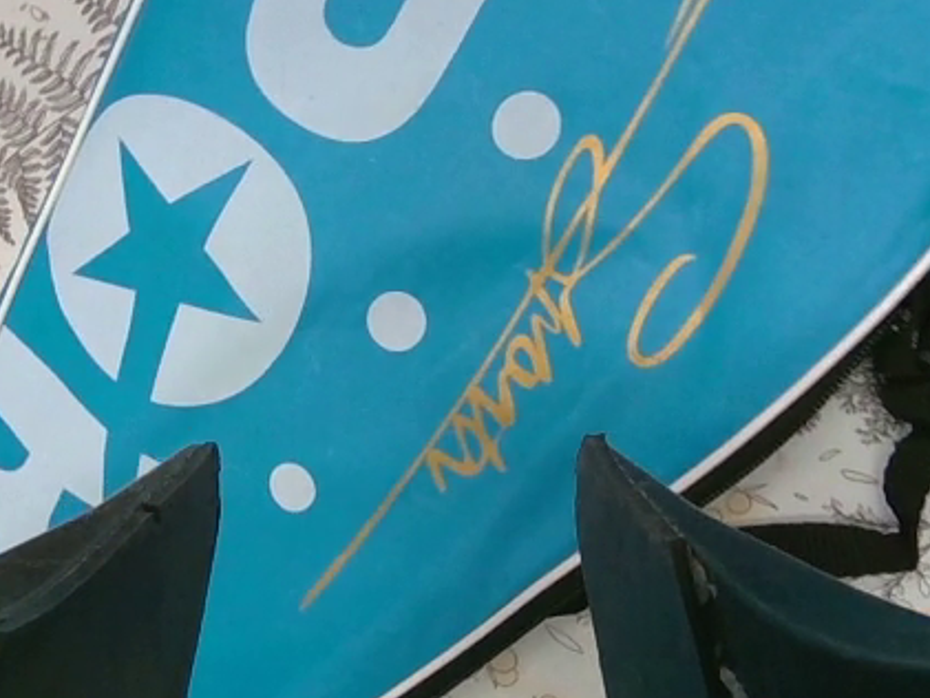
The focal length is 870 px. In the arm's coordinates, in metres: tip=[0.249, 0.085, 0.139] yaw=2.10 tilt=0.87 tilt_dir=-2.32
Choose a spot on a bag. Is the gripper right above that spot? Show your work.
Bag: at (582, 32)
Where the gripper would land: (523, 400)
Offset right in the image: about 0.017 m
Offset up in the image: about 0.102 m
Image right, in the arm's axes = (cos(yaw), sin(yaw)) = (cos(2.10), sin(2.10)) = (-0.505, 0.863)
Image up, in the arm's axes = (-sin(yaw), cos(yaw)) = (-0.863, -0.505)
Move = offset right * image right + offset up * image up = 0.017 * (-0.505, 0.863) + 0.102 * (-0.863, -0.505) = (-0.097, -0.037) m
New position = tip + move = (0.249, 0.085) + (-0.097, -0.037) = (0.152, 0.048) m
Length of the move = sqrt((-0.097)^2 + (-0.037)^2) = 0.104 m
Lined up (within 0.02 m)? 0.104 >= 0.02, so no
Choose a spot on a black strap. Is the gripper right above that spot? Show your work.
Black strap: at (913, 398)
Where the gripper would land: (523, 400)
Offset right in the image: about 0.103 m
Offset up in the image: about 0.002 m
Image right, in the arm's axes = (cos(yaw), sin(yaw)) = (cos(2.10), sin(2.10)) = (-0.505, 0.863)
Image up, in the arm's axes = (-sin(yaw), cos(yaw)) = (-0.863, -0.505)
Move = offset right * image right + offset up * image up = 0.103 * (-0.505, 0.863) + 0.002 * (-0.863, -0.505) = (-0.054, 0.088) m
New position = tip + move = (0.249, 0.085) + (-0.054, 0.088) = (0.195, 0.173) m
Length of the move = sqrt((-0.054)^2 + 0.088^2) = 0.103 m
Lined up (within 0.02 m)? 0.103 >= 0.02, so no
